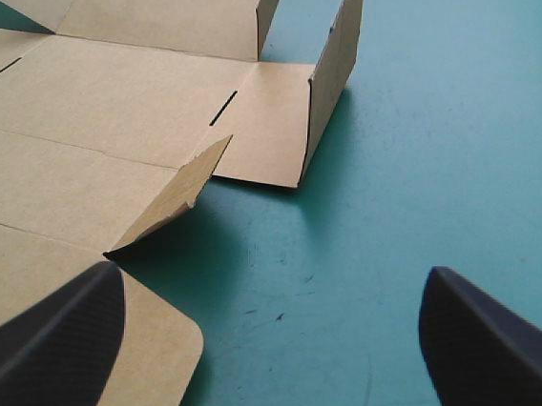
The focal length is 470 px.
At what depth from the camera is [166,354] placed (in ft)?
0.897

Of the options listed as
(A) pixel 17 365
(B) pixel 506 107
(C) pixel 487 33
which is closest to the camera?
(A) pixel 17 365

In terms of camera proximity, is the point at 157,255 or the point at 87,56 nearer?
the point at 157,255

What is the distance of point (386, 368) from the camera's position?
268 mm

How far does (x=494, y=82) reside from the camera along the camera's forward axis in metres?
0.463

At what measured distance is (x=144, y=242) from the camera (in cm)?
33.8

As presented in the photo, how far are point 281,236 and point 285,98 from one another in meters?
0.176

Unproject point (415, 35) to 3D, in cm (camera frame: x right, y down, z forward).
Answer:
(16.7, -19.4, 53.8)

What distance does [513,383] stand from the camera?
0.272 feet

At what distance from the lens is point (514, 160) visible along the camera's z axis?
1.253 feet

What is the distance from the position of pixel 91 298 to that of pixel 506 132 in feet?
1.300

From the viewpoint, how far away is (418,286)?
0.303m

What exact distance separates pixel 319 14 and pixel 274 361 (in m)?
0.459

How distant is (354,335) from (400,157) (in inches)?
6.64

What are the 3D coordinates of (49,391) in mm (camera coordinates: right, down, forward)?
(-39, 33, 87)

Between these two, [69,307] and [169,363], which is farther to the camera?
[169,363]

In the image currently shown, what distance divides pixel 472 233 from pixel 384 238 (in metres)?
0.061

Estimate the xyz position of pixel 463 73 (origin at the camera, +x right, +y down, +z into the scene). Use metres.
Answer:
(0.196, -0.132, 0.477)

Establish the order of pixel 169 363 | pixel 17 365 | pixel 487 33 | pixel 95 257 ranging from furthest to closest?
pixel 487 33 > pixel 95 257 > pixel 169 363 > pixel 17 365

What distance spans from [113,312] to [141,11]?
1.729 ft

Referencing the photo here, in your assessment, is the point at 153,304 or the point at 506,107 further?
the point at 506,107

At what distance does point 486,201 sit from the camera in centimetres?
35.2

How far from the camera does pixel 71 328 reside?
3.70 inches
